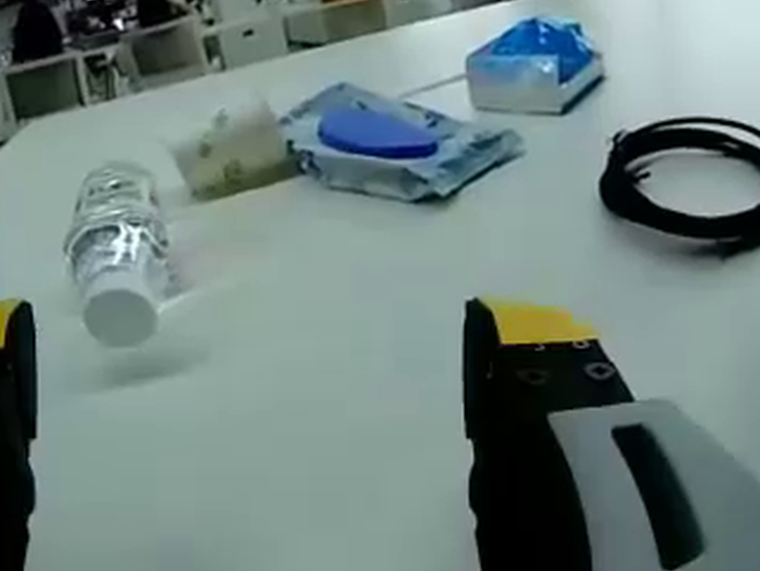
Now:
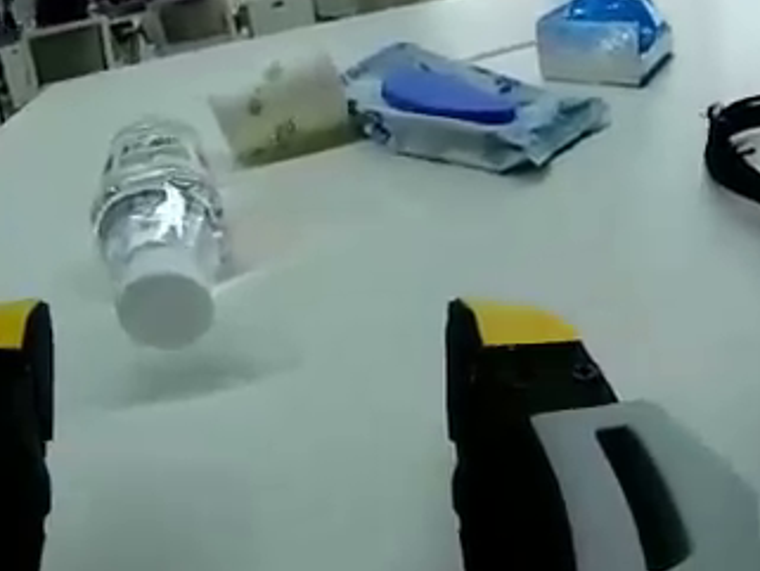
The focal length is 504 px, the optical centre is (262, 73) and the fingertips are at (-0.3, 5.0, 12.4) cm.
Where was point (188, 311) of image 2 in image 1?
[138, 319]
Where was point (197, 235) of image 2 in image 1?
[146, 261]
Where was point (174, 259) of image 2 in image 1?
[127, 279]
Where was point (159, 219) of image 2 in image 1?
[115, 249]
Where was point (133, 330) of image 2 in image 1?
[99, 336]
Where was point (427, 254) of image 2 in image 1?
[346, 275]
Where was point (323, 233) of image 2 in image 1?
[256, 257]
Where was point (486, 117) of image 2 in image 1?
[408, 152]
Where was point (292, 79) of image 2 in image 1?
[235, 125]
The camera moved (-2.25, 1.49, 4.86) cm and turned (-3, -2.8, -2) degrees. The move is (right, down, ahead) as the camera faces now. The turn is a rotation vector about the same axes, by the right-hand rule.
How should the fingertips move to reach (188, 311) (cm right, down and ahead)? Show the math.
In image 1: (138, 319)
Lens distortion: too large to triangulate
Depth ≈ 14.8 cm
Right of the camera ≈ -2.4 cm
Down from the camera ≈ 7.7 cm
From the fingertips = (right, down, depth) − fingertips = (-2.4, 7.7, 14.8) − (-0.3, 5.0, 12.4) = (-2.1, 2.7, 2.4) cm
Is that point where the fingertips would close? no
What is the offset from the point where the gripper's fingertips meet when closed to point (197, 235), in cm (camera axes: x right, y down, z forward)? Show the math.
In image 1: (146, 261)
Lens distortion: too large to triangulate
Depth ≈ 17.7 cm
Right of the camera ≈ -2.4 cm
Down from the camera ≈ 5.9 cm
From the fingertips = (right, down, depth) − fingertips = (-2.4, 5.9, 17.7) − (-0.3, 5.0, 12.4) = (-2.1, 0.9, 5.3) cm
Is that point where the fingertips would close? no
